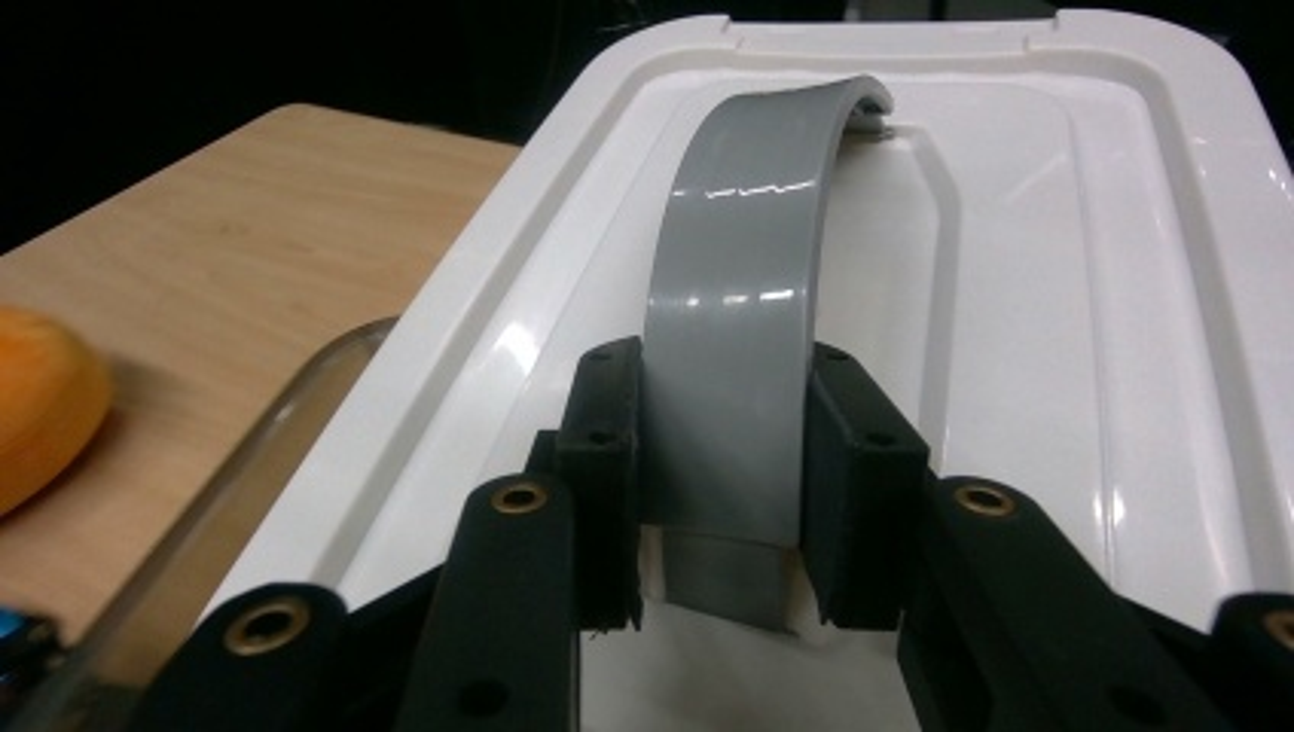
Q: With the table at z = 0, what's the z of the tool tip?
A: The drop is 20.1 cm.
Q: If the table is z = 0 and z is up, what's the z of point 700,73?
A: It's 19.0 cm up.
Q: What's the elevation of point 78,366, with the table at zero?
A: It's 5.4 cm up.
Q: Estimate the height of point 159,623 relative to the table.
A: It's 0.0 cm up.
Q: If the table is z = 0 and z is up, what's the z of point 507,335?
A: Its height is 17.5 cm.
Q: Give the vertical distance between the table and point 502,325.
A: It's 17.5 cm up.
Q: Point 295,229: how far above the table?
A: It's 0.0 cm up.
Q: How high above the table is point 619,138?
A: It's 18.3 cm up.
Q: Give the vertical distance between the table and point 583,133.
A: It's 18.9 cm up.
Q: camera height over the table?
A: It's 28.6 cm up.
